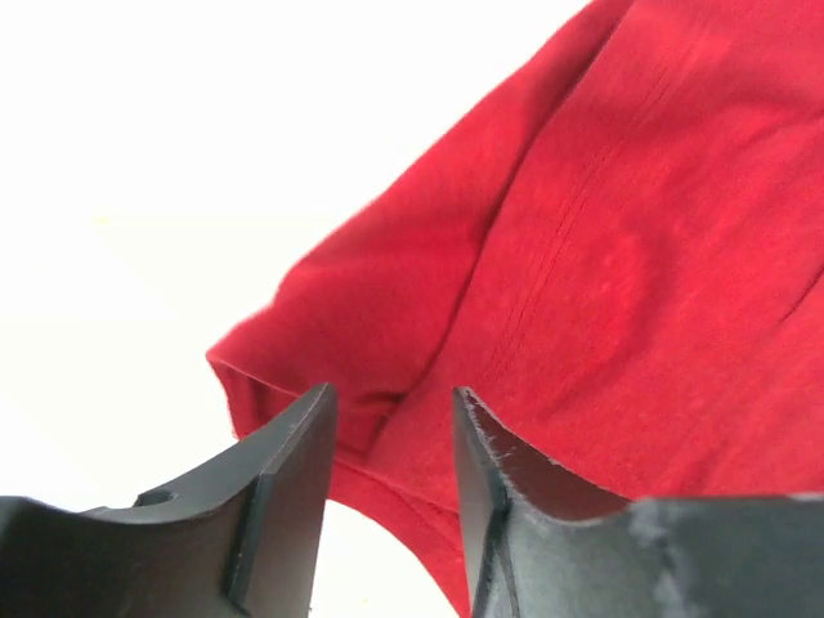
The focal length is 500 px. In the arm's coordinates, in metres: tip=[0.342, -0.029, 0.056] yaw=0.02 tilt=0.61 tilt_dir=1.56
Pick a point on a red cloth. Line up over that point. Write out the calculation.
Red cloth: at (599, 256)
Going straight down, the gripper lands at: (394, 356)
Offset right in the image ≈ 0.074 m
Offset up in the image ≈ 0.037 m
Image right, in the arm's axes = (cos(yaw), sin(yaw)) = (cos(0.02), sin(0.02)) = (1.000, 0.020)
Image up, in the arm's axes = (-sin(yaw), cos(yaw)) = (-0.020, 1.000)
Move = offset right × image right + offset up × image up = 0.074 × (1.000, 0.020) + 0.037 × (-0.020, 1.000) = (0.073, 0.038) m
New position = tip + move = (0.342, -0.029) + (0.073, 0.038) = (0.415, 0.009) m
Distance to move = √(0.073² + 0.038²) = 0.082 m
Lined up before moving (within 0.02 m)? 0.082 ≥ 0.02, so no
